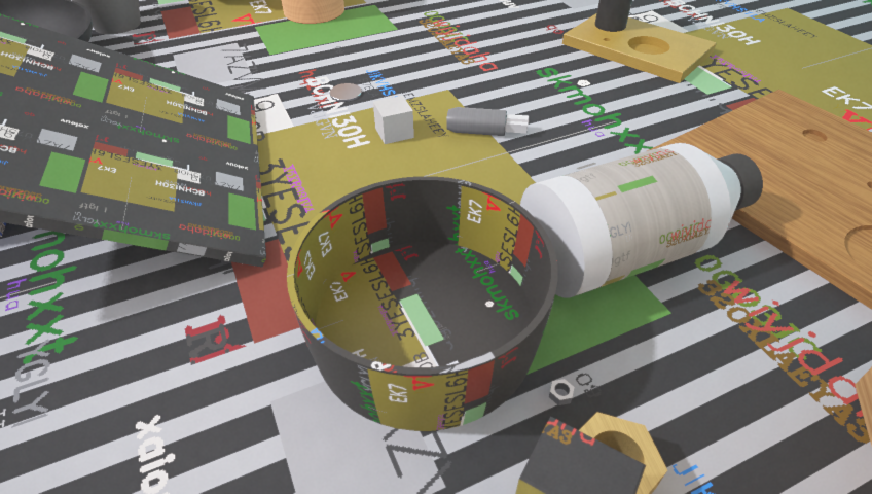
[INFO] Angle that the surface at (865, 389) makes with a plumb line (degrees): 0
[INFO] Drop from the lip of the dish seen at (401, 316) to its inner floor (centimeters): 4.1
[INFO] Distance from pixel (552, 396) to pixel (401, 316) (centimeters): 7.9
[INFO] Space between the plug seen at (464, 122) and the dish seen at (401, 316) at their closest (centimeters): 11.3
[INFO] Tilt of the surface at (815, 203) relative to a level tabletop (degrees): 0
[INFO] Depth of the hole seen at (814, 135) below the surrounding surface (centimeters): 0.3
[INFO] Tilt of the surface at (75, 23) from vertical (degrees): 41
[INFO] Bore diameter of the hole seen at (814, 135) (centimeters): 1.5
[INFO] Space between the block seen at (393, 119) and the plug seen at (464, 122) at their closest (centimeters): 2.3
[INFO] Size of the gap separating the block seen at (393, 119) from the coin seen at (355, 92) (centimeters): 4.3
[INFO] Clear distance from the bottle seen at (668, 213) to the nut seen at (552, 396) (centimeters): 4.1
